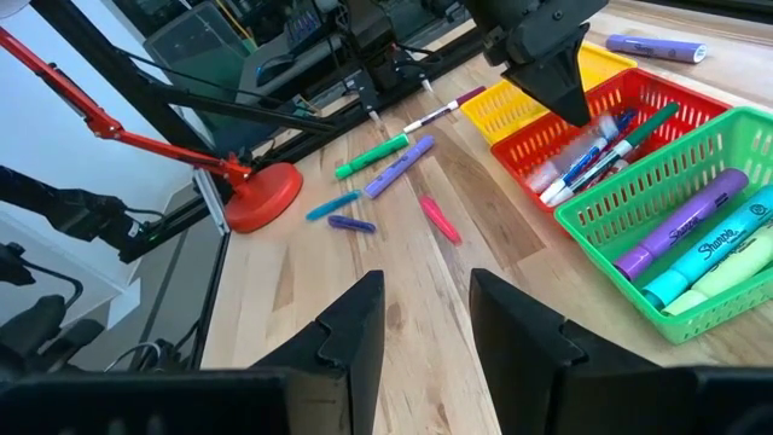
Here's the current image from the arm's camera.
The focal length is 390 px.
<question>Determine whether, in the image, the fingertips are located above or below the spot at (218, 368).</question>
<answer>The fingertips appear above the spot at (218, 368) in the image.</answer>
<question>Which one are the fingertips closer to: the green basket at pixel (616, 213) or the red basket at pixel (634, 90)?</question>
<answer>The green basket — that one's closer.</answer>
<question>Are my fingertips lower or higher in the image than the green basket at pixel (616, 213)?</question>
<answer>The fingertips are lower in the image.</answer>
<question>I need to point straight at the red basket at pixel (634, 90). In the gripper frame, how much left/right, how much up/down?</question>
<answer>It's 21.5 cm right and 4.0 cm up in the gripper's frame.</answer>
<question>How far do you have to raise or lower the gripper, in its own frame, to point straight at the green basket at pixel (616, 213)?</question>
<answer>Shift 4.7 cm down.</answer>
